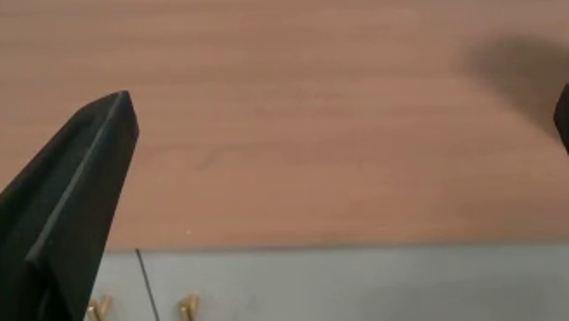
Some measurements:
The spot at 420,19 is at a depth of 73.0 centimeters.
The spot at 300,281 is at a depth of 47.9 centimeters.
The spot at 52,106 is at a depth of 59.0 centimeters.
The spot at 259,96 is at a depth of 58.9 centimeters.
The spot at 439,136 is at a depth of 51.4 centimeters.
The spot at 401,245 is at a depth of 44.6 centimeters.
